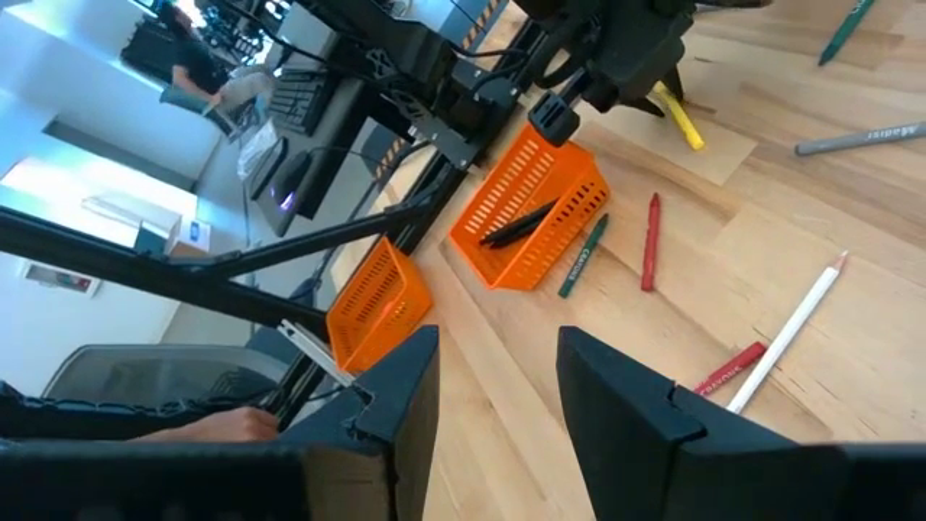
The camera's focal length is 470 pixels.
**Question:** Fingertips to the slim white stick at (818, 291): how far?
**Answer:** ~28.3 centimeters

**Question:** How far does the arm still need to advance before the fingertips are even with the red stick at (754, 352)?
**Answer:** ~17.1 centimeters

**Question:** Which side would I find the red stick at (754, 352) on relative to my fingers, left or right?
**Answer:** Right

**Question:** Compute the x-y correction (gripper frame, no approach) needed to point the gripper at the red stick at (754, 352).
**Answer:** Right 18.4 centimeters, then down 10.6 centimeters

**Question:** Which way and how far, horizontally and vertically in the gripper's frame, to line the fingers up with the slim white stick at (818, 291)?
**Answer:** Right 21.5 centimeters, then down 6.3 centimeters

